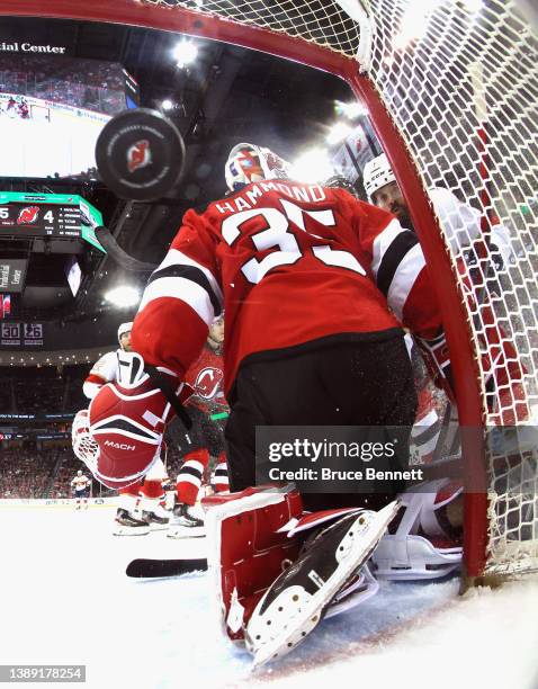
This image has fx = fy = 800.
the hockey stick seen at (164, 567) vs the hockey player in red jersey seen at (284, 374) farther = The hockey stick
distance camera to the goalie helmet seen at (253, 166) = 2.74 meters
the spot at pixel (527, 189) range from camera = 2.28 meters
